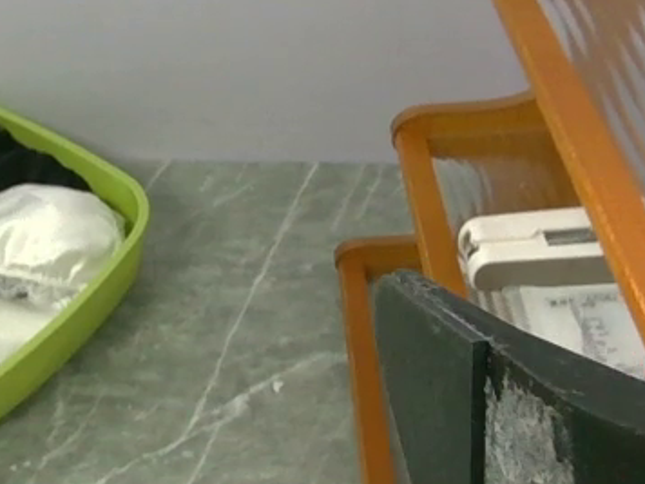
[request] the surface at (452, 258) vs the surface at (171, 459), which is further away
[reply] The surface at (171, 459)
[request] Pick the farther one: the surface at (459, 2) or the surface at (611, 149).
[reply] The surface at (459, 2)
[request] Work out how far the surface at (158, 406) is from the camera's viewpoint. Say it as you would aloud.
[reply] Sixty-one centimetres
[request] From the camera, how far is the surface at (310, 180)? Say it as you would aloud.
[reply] Seventy-seven centimetres
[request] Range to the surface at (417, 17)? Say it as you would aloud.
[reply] Sixty-seven centimetres
